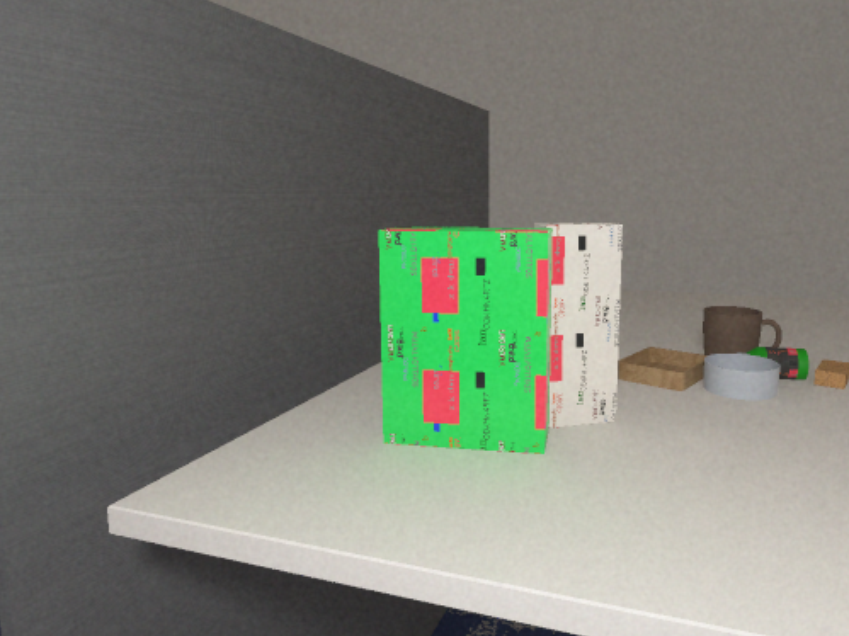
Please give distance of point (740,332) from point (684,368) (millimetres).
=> 114 mm
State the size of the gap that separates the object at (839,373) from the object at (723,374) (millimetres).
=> 74 mm
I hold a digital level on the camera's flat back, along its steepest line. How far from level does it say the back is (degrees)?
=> 79°
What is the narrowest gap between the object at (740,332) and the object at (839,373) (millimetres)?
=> 70 mm
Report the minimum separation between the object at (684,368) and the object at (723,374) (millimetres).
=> 11 mm
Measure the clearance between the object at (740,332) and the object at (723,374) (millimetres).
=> 78 mm
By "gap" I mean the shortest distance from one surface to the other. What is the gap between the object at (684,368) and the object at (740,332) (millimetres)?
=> 57 mm
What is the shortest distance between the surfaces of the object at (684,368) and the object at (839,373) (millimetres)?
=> 154 mm
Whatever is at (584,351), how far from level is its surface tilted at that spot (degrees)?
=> 90°
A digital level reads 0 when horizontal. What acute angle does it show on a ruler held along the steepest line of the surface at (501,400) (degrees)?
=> 90°
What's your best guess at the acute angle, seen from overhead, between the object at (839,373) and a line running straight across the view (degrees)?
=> 50°
